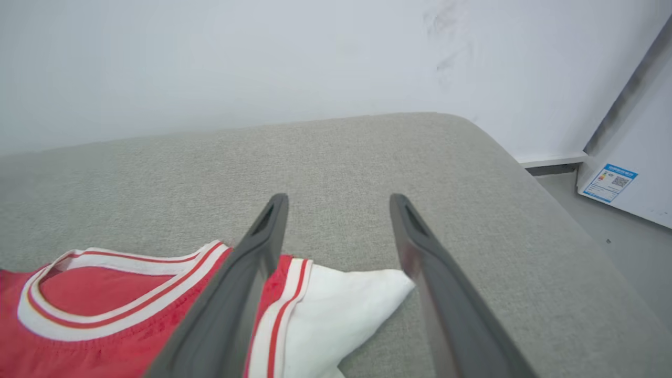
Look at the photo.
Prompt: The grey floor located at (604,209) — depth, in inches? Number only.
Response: 27.4

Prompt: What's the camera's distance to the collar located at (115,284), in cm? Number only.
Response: 18.7

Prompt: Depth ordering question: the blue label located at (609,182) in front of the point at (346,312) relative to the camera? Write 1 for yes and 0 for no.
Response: 0

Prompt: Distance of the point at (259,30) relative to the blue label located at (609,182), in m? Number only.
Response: 0.963

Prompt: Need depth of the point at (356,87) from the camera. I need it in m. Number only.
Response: 0.568

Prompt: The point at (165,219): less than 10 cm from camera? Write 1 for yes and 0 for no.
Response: 0

